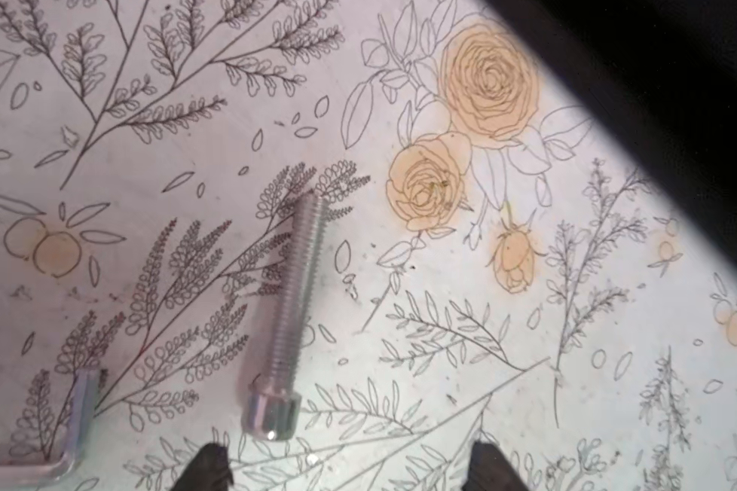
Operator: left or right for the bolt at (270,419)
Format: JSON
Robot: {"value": "left"}
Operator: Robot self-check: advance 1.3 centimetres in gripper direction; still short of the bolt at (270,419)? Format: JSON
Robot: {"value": true}
